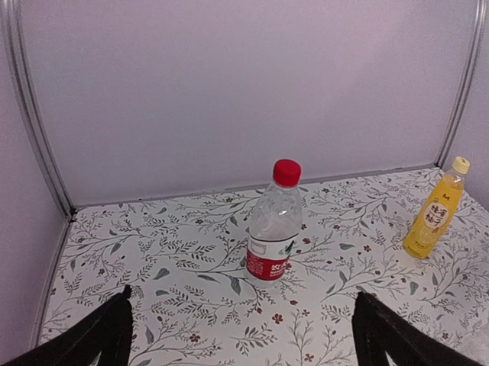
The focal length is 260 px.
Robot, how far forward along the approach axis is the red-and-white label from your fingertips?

Approx. 20 cm.

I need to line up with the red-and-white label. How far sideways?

That's 3 cm to the right.

